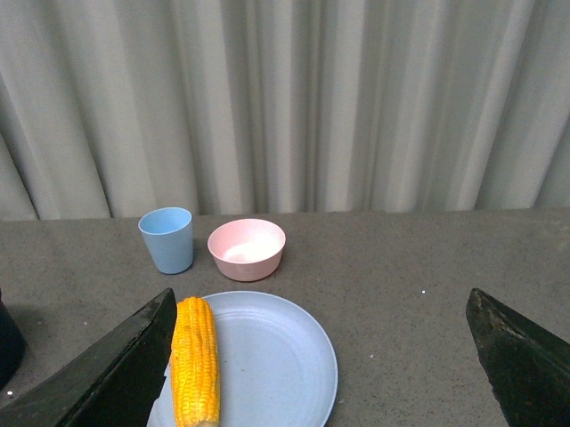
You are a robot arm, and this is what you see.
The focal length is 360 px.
* **fingers to the corn at (x=196, y=359) forward along the gripper's axis:** 6.2 inches
* **vertical error from the gripper axis to the corn at (x=196, y=359), wrist view:** down: 9.0 inches
* **the corn at (x=196, y=359) left or right of hand:** left
